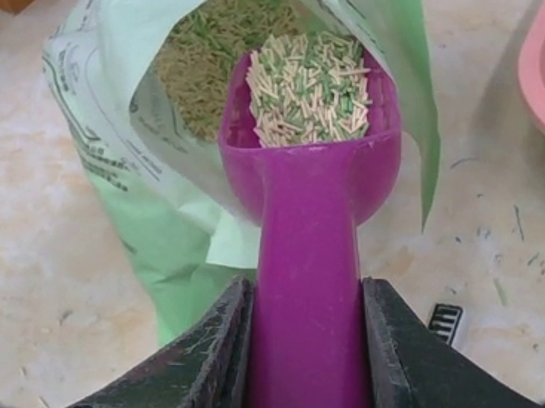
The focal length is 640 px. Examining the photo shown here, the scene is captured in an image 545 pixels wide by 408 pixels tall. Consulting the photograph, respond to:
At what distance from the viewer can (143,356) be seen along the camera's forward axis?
36.6 cm

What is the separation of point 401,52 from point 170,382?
19.2 centimetres

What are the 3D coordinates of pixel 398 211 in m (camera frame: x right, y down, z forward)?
(0.079, 0.005, 0.393)

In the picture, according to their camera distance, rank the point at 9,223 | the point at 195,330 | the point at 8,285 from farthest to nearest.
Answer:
the point at 9,223 → the point at 8,285 → the point at 195,330

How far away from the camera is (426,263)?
0.37 m

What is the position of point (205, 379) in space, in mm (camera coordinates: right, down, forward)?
(-9, 24, 88)

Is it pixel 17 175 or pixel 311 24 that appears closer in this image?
pixel 311 24

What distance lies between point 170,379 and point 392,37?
190mm

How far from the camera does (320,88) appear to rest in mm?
224

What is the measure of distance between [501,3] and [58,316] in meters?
0.39

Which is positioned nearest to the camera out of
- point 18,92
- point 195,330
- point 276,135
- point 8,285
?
point 195,330

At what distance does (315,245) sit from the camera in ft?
0.47

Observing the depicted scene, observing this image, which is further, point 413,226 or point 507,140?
point 507,140

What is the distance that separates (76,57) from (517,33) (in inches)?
12.79

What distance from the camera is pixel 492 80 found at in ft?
1.45

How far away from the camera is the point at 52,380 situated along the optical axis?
367 millimetres

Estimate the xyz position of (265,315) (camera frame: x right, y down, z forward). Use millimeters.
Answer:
(-1, 22, 127)

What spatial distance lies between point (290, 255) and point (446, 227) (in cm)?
26.1

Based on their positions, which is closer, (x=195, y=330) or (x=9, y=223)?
(x=195, y=330)

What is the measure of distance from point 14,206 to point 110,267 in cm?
9.0

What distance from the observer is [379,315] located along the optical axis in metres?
0.12

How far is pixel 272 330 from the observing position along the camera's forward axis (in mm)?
124

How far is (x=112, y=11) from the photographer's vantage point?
233 millimetres
